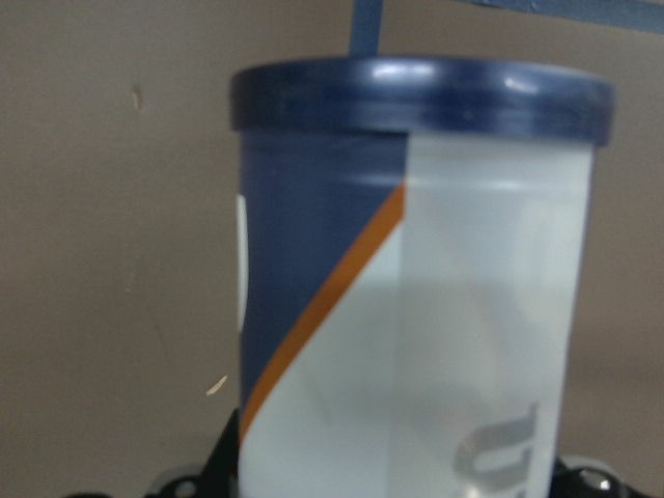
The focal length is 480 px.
The estimated depth of the spot at (x=66, y=111) from the camera is sixteen centimetres.
From the lens, the spot at (x=114, y=444) is about seventeen centimetres away.
Along the optical axis, the spot at (x=28, y=130) is offset behind the spot at (x=343, y=470) by six centimetres.
The distance from the camera to the spot at (x=138, y=109) comes out to sixteen centimetres.
The actual distance between the spot at (x=66, y=111) and the spot at (x=114, y=444) is close to twelve centimetres.
The spot at (x=246, y=382) sits twelve centimetres from the camera.
In camera coordinates, the spot at (x=51, y=320) has a depth of seventeen centimetres.
